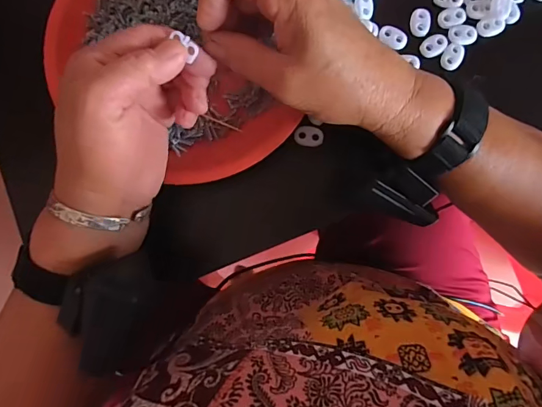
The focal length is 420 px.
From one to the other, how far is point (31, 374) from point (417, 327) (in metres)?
0.24

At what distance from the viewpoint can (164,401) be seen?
238 millimetres

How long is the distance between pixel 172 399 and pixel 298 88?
0.18 m

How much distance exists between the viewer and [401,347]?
219 millimetres

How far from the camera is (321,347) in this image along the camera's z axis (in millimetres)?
236

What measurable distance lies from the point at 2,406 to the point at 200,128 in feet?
0.70

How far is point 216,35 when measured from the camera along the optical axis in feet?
0.79

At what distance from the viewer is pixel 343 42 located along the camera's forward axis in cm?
20.9

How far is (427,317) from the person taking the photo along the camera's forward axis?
0.776 feet

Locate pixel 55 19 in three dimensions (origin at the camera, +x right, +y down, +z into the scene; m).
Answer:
(-0.155, -0.134, 0.301)

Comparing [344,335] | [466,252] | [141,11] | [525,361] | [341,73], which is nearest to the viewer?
[341,73]

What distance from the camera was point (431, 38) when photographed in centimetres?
30.6

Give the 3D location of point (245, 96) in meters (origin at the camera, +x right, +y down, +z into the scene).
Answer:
(-0.019, -0.083, 0.314)

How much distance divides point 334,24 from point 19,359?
27.7cm

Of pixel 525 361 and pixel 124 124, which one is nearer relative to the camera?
pixel 124 124

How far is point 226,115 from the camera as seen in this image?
1.032 feet

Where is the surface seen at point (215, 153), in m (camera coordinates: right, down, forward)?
(-0.039, -0.038, 0.305)

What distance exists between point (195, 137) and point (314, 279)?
144 millimetres

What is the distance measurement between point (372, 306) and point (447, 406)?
0.07m

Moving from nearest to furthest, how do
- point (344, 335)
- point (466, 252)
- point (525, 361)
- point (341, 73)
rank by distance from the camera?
1. point (341, 73)
2. point (344, 335)
3. point (525, 361)
4. point (466, 252)

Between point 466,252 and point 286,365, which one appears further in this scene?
point 466,252

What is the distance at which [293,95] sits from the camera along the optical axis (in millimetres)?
224

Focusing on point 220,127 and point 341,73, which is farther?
point 220,127
